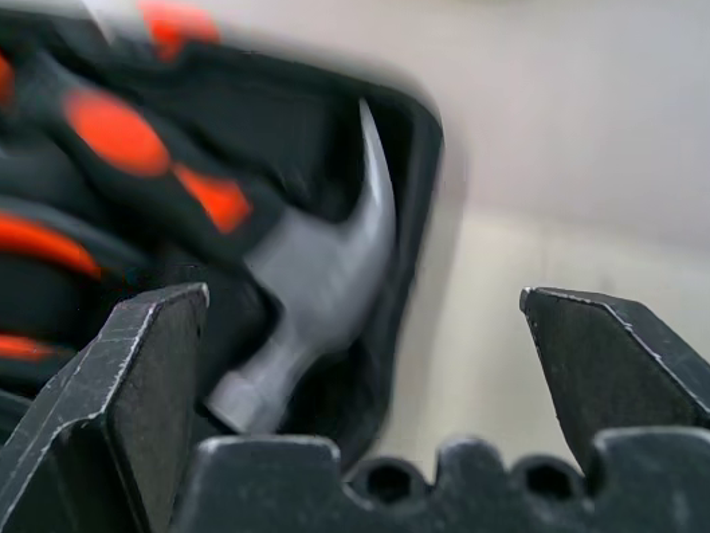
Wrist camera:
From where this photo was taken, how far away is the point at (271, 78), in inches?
About 7in
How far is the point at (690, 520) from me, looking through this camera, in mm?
About 46mm
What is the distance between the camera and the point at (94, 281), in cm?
About 15cm
